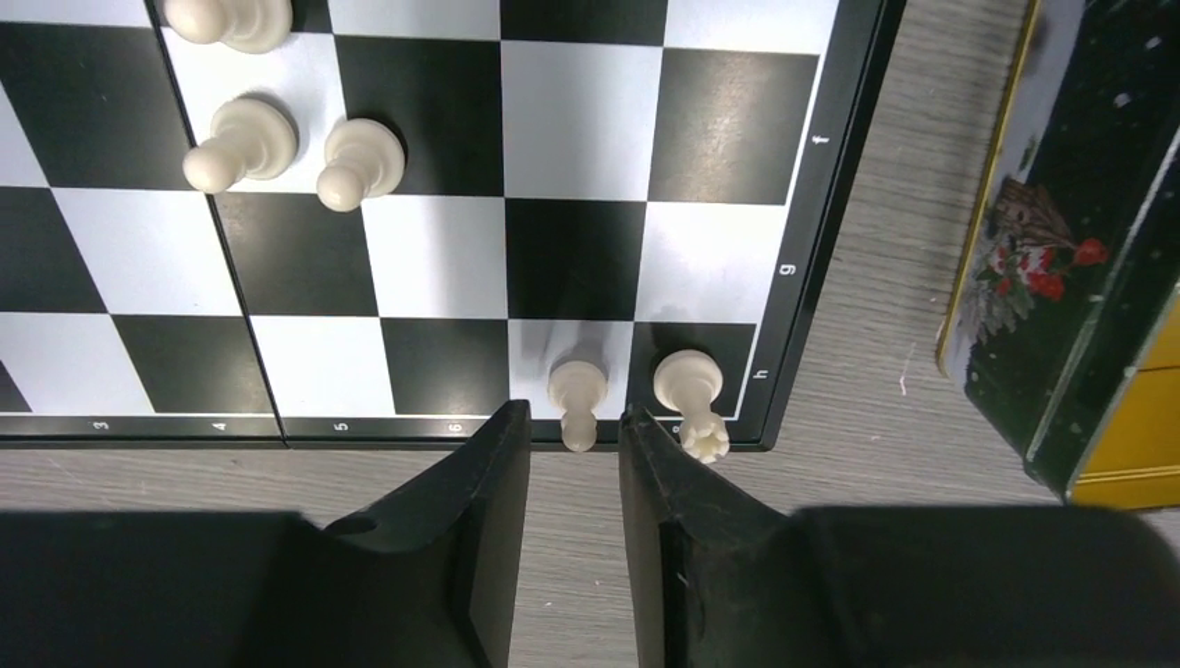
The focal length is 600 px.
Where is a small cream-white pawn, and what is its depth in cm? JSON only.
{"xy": [362, 173], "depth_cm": 11.1}
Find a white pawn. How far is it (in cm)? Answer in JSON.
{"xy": [248, 149], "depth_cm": 11.1}
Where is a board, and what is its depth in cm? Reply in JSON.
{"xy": [600, 230], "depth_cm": 13.8}
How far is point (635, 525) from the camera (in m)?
0.10
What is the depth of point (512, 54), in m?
0.12
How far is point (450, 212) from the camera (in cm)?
13.4
